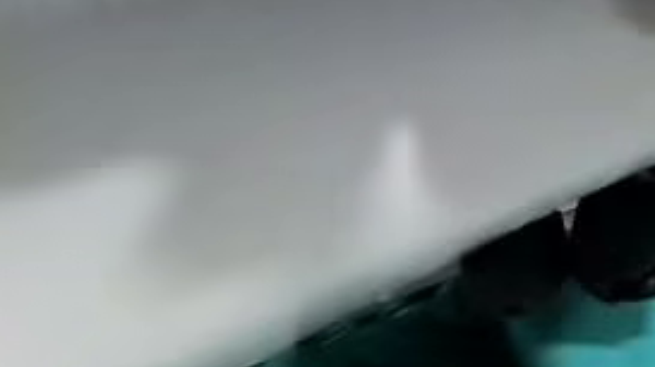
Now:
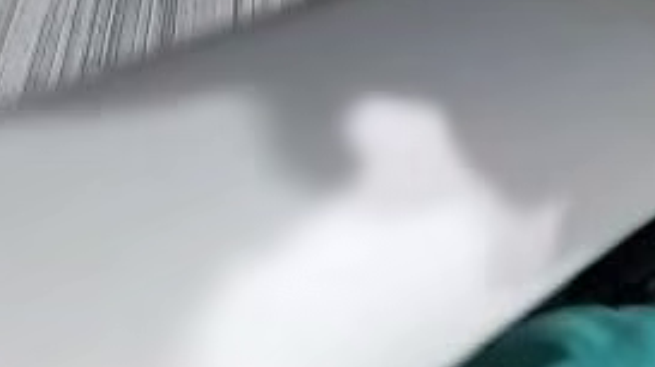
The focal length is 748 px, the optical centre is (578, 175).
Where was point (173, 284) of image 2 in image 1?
out of view
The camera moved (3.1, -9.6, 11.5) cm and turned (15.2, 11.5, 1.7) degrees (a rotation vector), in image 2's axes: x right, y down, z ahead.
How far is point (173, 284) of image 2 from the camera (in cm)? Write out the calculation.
Same point in image 1: out of view, so can't triangulate
Depth ≈ 4.5 cm
